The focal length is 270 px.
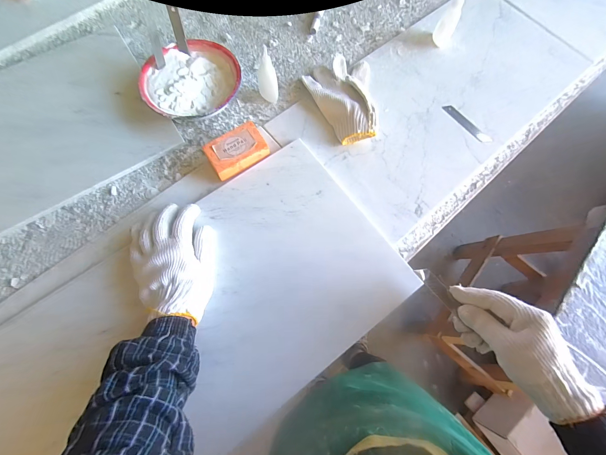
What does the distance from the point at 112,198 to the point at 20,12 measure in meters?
0.443

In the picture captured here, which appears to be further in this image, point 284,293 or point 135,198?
point 135,198

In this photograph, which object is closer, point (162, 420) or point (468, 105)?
point (162, 420)

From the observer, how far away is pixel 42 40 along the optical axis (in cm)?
52.0

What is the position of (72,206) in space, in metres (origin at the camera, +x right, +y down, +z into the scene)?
(-0.366, -0.033, 0.430)

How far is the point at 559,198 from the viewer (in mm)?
1344

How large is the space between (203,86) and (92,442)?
1.597ft

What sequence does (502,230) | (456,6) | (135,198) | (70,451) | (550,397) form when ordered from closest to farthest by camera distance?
(70,451), (550,397), (135,198), (456,6), (502,230)

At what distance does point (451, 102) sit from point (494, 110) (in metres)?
0.080

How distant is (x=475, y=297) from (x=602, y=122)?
1.761 metres

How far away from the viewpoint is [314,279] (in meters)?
0.395

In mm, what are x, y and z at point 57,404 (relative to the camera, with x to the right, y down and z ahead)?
(-313, 225, 344)

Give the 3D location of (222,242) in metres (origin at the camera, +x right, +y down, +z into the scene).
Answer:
(-0.118, 0.022, 0.398)

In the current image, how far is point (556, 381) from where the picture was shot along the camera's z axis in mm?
265

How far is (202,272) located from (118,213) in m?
0.191

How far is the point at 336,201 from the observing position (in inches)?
17.02

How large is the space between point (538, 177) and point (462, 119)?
1226 mm

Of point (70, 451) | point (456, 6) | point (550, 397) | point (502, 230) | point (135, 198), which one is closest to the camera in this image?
point (70, 451)

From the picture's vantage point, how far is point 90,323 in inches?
14.88

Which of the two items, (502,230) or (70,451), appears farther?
(502,230)

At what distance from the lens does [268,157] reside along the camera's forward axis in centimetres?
45.1

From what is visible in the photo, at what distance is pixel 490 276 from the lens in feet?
4.054

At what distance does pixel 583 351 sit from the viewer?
542mm
